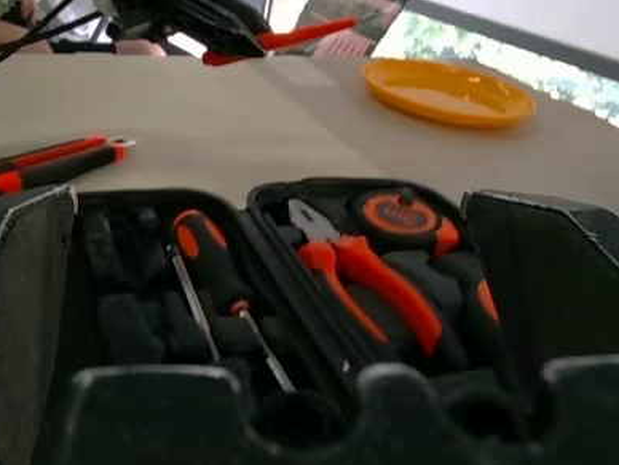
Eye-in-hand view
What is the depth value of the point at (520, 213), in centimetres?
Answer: Looks like 8.8 cm.
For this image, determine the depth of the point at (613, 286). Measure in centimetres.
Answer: Looks like 7.0 cm.
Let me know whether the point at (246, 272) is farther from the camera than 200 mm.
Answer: Yes.
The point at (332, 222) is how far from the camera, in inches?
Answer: I'd say 15.5 in.
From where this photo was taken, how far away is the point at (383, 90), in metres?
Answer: 0.677 m or so.
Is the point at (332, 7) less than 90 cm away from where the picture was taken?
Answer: No.
